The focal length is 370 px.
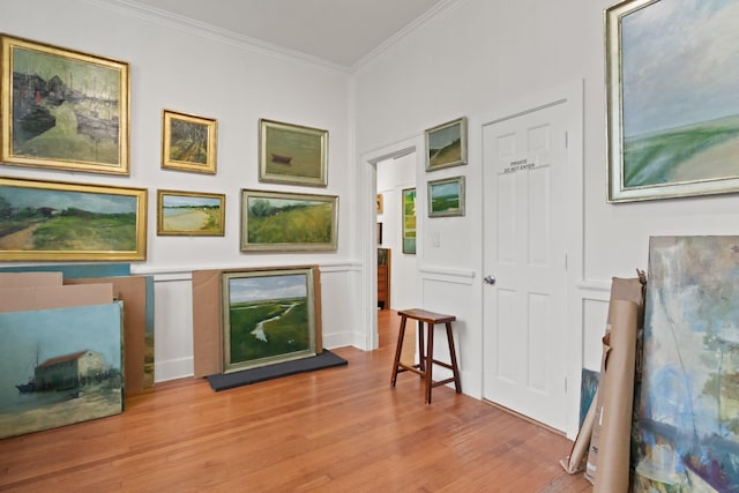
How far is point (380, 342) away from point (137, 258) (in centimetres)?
279

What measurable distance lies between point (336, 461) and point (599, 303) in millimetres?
1801

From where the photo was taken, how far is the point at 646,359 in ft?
5.90

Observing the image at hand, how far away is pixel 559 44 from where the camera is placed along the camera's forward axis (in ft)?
7.98

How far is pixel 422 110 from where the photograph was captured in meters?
3.52

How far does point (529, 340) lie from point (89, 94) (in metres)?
3.99

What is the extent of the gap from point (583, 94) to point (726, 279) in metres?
1.29

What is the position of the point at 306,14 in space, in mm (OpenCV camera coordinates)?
(-574, -2116, 3398)

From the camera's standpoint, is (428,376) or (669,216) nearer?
(669,216)

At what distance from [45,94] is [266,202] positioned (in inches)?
76.0

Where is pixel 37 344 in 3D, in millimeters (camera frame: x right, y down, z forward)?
(-2262, 669, 2539)

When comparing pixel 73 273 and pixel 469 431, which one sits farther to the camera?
pixel 73 273

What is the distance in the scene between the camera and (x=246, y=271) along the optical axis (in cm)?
374

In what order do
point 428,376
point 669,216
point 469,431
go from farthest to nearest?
point 428,376, point 469,431, point 669,216

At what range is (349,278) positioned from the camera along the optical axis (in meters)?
4.54

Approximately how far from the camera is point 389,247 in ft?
22.6

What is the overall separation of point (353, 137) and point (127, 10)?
7.94 feet

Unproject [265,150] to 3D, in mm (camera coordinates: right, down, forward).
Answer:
(-1111, -1019, 3963)

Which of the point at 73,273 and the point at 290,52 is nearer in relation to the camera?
the point at 73,273

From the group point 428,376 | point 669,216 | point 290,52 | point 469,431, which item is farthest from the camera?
point 290,52

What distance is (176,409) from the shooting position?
279cm

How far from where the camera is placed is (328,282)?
14.4ft

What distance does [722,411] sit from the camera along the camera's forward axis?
5.18 ft
